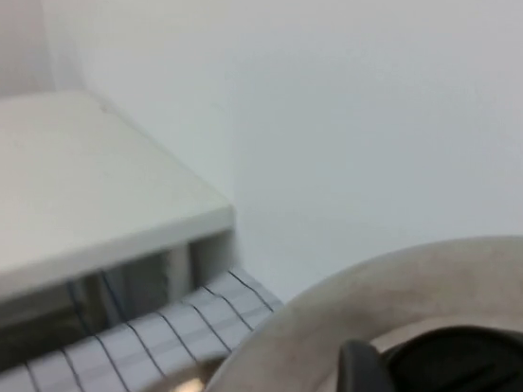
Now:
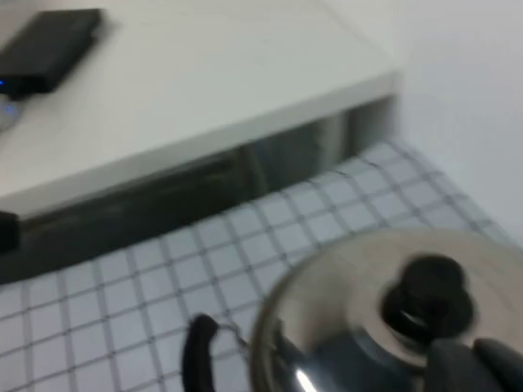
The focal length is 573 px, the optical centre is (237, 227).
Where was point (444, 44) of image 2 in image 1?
[271, 183]
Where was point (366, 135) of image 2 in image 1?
[212, 269]
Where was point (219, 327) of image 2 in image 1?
out of view
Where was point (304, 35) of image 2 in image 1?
[149, 176]
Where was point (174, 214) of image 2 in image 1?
[18, 365]
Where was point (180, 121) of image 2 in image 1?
[16, 254]
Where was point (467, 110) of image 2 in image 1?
[295, 240]
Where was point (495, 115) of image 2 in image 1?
[318, 243]
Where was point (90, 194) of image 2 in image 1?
out of view
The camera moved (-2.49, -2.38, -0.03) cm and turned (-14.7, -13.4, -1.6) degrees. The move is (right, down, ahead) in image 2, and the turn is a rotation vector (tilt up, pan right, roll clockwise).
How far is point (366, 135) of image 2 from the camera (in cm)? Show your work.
In image 1: (212, 269)
Lens distortion: small
Corrected for the turn = (212, 269) rotated by (14.7, 13.4, 1.6) degrees = (350, 121)
Parallax in x = 350 - 366 = -16 px
Pixels from centre = 350 - 237 = 113 px
Depth = (focal length * move right - pixels from centre * move ahead) / parallax = (573 * (-2.49) - 113 * (-0.03)) / (-16) = (-1426.77 - (-3.39)) / (-16) = -1423.38 / (-16) = 89.0 cm
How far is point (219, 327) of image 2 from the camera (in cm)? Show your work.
In image 1: out of view, so can't triangulate
Estimated depth ~ 59.3 cm
